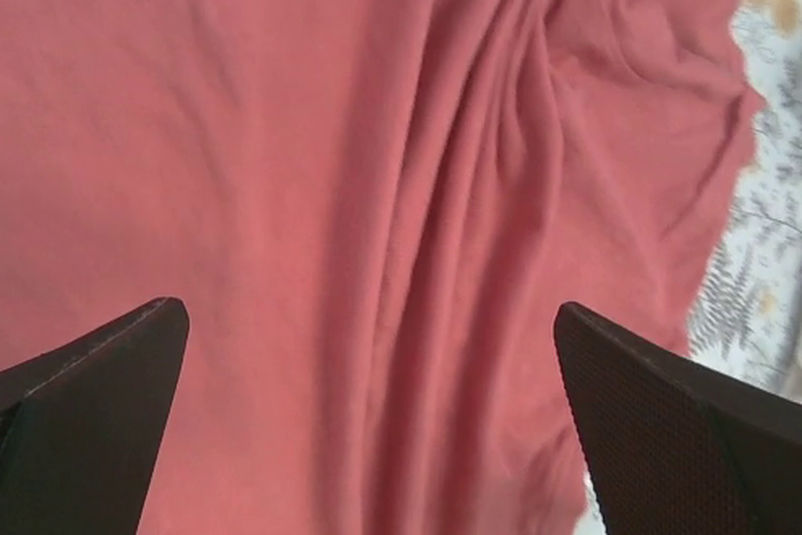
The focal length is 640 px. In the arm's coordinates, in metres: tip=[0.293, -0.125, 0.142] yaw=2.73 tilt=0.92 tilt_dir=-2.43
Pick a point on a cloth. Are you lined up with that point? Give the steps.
Cloth: pixel (378, 104)
Going straight down, the gripper lands at: (217, 263)
Gap right in the image ≈ 0.071 m
Gap up in the image ≈ 0.067 m
Image right, in the arm's axes = (cos(yaw), sin(yaw)) = (cos(2.73), sin(2.73)) = (-0.916, 0.400)
Image up, in the arm's axes = (-sin(yaw), cos(yaw)) = (-0.400, -0.916)
Move = gap right · image right + gap up · image up = 0.071 · (-0.916, 0.400) + 0.067 · (-0.400, -0.916) = (-0.092, -0.033) m
New position = tip + move = (0.293, -0.125) + (-0.092, -0.033) = (0.201, -0.158) m
Distance to move = √((-0.092)² + (-0.033)²) = 0.098 m
Lined up (within 0.02 m)? 0.098 ≥ 0.02, so no
